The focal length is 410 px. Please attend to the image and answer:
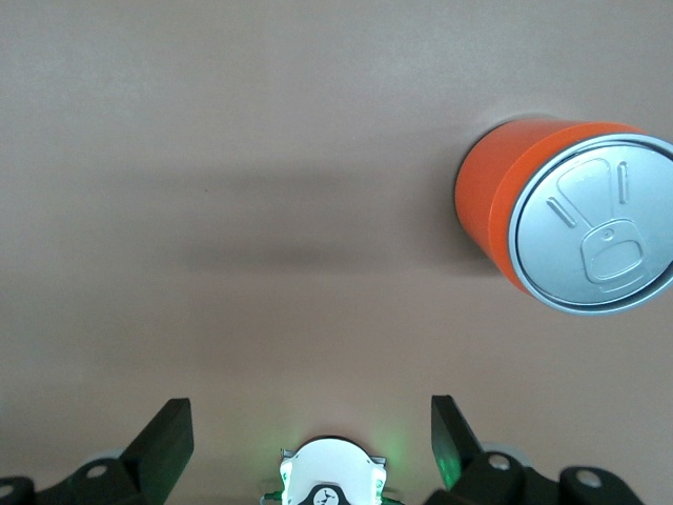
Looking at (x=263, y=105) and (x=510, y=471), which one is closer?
(x=510, y=471)

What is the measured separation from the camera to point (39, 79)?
546 millimetres

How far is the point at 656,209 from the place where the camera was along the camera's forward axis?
34.3cm

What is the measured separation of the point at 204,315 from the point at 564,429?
2.020 feet

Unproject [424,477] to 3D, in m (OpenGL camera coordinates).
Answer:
(0.152, -0.399, -0.723)

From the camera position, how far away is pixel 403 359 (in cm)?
64.6

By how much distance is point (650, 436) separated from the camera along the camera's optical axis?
652 mm

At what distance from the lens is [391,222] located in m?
0.573

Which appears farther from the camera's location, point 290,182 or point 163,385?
point 163,385

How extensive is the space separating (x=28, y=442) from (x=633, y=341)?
1.081 meters

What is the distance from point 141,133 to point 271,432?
1.753 feet

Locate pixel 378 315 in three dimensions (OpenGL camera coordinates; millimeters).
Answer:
(59, -93, -623)

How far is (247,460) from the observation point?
2.452ft

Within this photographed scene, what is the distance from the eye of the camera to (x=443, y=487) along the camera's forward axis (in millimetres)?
723

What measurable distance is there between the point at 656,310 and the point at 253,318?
0.597 metres

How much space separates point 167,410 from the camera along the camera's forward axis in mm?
137

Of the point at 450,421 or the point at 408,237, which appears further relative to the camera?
the point at 408,237

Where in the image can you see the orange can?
[567, 216]
